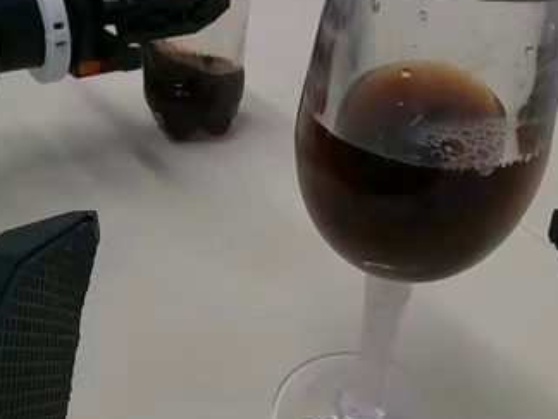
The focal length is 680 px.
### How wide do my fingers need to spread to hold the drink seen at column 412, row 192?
5.9 cm

